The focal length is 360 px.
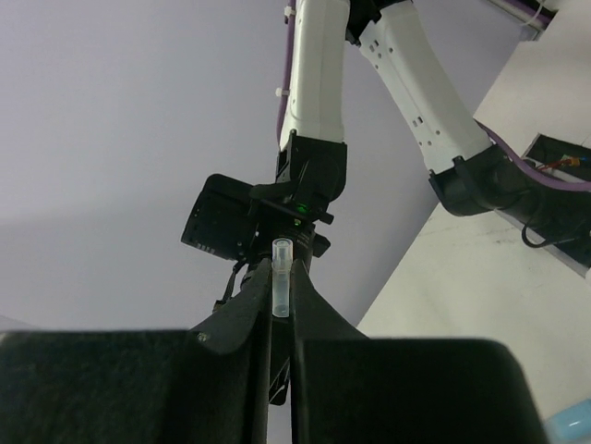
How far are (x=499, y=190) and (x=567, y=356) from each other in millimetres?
185

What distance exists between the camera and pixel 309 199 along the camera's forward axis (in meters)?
0.333

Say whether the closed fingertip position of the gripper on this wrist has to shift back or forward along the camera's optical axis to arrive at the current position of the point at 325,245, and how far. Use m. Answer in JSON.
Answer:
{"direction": "forward", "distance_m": 0.216}

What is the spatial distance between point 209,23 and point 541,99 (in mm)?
548

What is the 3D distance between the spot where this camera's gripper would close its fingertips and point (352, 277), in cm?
70.6

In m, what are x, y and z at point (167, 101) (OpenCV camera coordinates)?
(-0.246, -0.227, 0.659)

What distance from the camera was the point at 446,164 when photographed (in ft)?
1.357

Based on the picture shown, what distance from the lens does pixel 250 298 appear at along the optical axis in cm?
10.3

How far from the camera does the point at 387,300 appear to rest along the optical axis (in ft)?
2.473

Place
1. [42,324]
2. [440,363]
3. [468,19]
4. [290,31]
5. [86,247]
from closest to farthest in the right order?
[440,363]
[290,31]
[468,19]
[86,247]
[42,324]

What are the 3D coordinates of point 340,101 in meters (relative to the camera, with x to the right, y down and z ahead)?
(0.039, -0.124, 0.362)

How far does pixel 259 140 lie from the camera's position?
69.4 centimetres

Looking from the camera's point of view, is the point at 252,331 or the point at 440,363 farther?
the point at 252,331

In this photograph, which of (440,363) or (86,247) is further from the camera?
(86,247)

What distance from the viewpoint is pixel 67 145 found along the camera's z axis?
0.683 meters

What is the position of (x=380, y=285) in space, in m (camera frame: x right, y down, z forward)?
(0.186, 0.142, 0.843)

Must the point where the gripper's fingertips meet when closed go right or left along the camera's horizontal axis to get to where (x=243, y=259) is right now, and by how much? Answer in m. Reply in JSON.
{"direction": "left", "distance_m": 0.044}

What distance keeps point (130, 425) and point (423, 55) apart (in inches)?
17.45

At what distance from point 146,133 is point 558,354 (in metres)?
0.715

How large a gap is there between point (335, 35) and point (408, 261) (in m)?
0.494

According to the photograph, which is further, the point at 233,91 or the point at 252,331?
the point at 233,91

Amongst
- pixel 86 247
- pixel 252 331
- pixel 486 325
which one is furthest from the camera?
pixel 86 247

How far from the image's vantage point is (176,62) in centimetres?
63.1

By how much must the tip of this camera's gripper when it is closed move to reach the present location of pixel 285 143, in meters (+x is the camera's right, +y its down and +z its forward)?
(-0.007, -0.105, 0.211)

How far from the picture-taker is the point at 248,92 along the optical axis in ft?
2.158

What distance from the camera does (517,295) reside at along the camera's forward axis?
0.455m

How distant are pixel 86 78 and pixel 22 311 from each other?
22.91 inches
